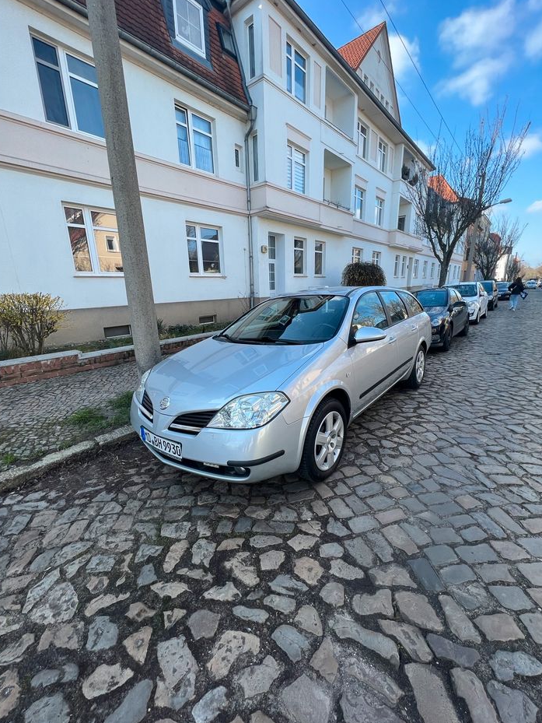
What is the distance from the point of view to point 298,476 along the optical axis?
9.46 feet

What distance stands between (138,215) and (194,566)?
3558mm

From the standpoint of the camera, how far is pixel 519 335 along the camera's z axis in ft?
33.1

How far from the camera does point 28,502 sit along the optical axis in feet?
8.85

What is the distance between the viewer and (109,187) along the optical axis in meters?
8.34

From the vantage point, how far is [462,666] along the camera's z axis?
1.46 m

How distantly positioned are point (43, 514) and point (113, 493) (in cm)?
52

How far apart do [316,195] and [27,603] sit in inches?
580

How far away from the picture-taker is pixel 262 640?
63.0 inches

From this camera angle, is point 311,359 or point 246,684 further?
point 311,359

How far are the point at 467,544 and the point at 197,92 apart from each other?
1244 centimetres

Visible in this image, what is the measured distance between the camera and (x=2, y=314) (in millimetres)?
5454

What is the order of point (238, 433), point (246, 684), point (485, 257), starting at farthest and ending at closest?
point (485, 257)
point (238, 433)
point (246, 684)

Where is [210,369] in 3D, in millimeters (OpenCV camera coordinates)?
(-540, 73, 2859)

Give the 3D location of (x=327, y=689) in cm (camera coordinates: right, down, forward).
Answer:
(25, 145, 140)

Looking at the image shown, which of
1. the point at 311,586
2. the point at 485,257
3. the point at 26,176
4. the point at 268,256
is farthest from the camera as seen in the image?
the point at 485,257

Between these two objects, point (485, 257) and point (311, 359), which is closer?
point (311, 359)

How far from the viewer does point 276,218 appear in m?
12.1

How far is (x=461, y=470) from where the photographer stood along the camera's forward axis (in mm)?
2985

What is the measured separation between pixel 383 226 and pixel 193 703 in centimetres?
2343

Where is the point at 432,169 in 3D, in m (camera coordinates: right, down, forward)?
(8.24, -9.76, 16.57)

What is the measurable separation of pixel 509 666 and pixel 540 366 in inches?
263

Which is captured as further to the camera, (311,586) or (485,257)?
(485,257)
